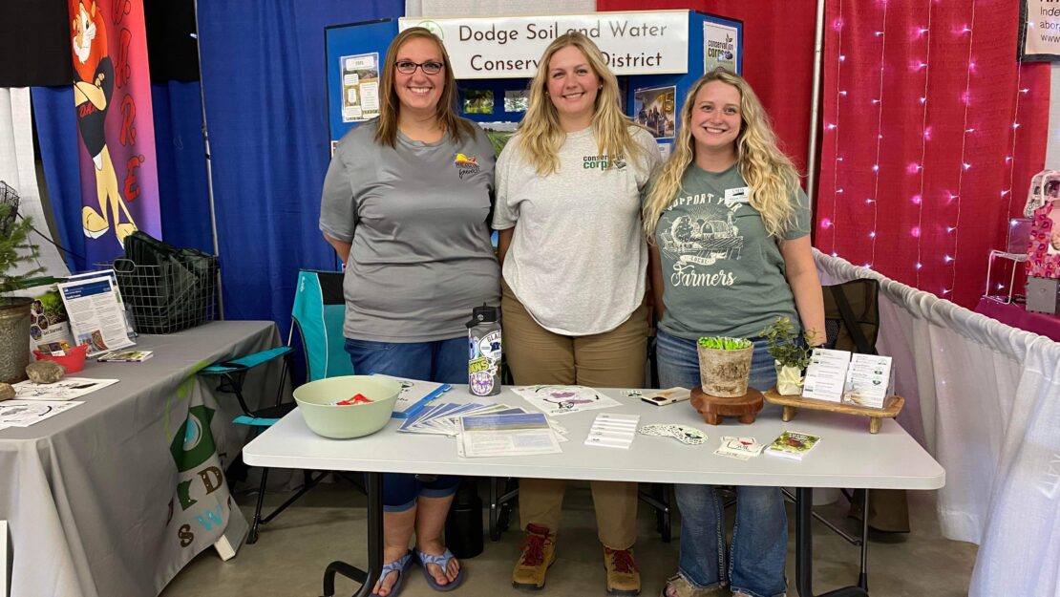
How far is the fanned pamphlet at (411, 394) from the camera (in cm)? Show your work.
Opposite edges: (373, 376), (450, 386)
Physical size ≈ 18.8 cm
Size in pixels = √((450 − 373)² + (386 − 376)²) = 78 px
Focal length ≈ 680 px
Depth = focal length × physical size ÷ size in pixels = 680 × 18.8 ÷ 78 = 163.9 cm
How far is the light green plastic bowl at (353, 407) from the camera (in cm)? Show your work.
Opposite edges: (292, 395), (401, 386)
Physical size ≈ 22.3 cm
Size in pixels = √((401 − 292)² + (395 − 386)²) = 109 px
Depth = focal length × physical size ÷ size in pixels = 680 × 22.3 ÷ 109 = 139.1 cm
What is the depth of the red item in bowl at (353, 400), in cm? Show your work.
Opposite edges: (335, 404), (372, 399)
Physical size ≈ 8.0 cm
Size in pixels = √((372 − 335)² + (404 − 399)²) = 37 px
Depth = focal length × physical size ÷ size in pixels = 680 × 8.0 ÷ 37 = 147.0 cm
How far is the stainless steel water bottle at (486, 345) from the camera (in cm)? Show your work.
Opposite edges: (484, 305), (485, 396)
Physical size ≈ 21.9 cm
Size in pixels = √((485 − 484)² + (396 − 305)²) = 91 px
Depth = focal length × physical size ÷ size in pixels = 680 × 21.9 ÷ 91 = 163.6 cm
